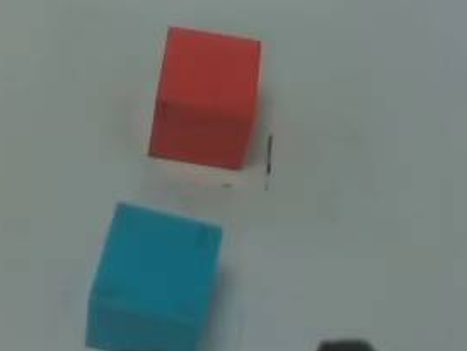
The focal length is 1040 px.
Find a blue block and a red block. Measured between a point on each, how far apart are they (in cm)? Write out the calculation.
Blue block: at (150, 299), depth ≈ 35.5 cm
Red block: at (207, 94), depth ≈ 40.7 cm
Gap across the image ≈ 7.5 cm
Depth gap = 40.7 - 35.5 = 5.2 cm
Straight-line distance = √(gap across the image² + depth gap²) = √(7.5² + 5.2²) = 9.1 cm
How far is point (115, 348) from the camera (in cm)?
37.2
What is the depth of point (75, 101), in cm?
44.4
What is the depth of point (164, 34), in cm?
47.7
